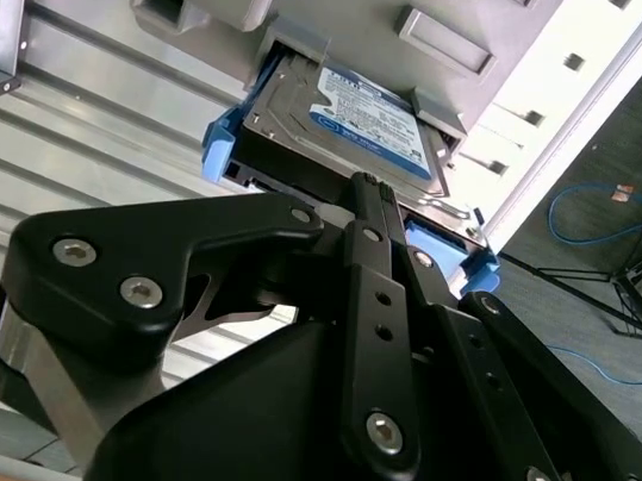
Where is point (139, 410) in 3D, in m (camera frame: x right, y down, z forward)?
(-0.024, 0.022, 0.063)

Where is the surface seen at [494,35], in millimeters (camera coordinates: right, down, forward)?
(102, -121, 270)

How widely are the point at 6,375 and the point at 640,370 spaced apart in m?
1.85

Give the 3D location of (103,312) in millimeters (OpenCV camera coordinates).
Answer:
(-31, 10, 68)

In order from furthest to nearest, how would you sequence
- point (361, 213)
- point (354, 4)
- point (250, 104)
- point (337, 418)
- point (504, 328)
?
point (354, 4), point (250, 104), point (361, 213), point (504, 328), point (337, 418)

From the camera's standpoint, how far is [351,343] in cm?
7.8

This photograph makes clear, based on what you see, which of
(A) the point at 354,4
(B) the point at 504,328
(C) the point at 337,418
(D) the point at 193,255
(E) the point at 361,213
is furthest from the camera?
(A) the point at 354,4

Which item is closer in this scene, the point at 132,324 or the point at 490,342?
the point at 132,324

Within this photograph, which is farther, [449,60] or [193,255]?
[449,60]

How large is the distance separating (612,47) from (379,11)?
144 mm

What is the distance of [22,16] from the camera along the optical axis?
28.3 cm

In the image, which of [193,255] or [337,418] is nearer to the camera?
[337,418]

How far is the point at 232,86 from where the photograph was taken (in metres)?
0.31

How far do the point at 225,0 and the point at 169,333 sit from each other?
0.12m

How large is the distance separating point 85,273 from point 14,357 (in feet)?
0.07

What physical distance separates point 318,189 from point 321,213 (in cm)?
4.0

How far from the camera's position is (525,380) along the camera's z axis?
100 millimetres

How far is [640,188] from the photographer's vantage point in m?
1.20

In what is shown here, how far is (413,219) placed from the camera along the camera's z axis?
0.568 feet

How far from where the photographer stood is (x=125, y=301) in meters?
0.07

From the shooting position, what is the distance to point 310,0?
0.882ft

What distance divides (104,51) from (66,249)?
27.3 centimetres

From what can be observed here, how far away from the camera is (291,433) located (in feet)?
0.22
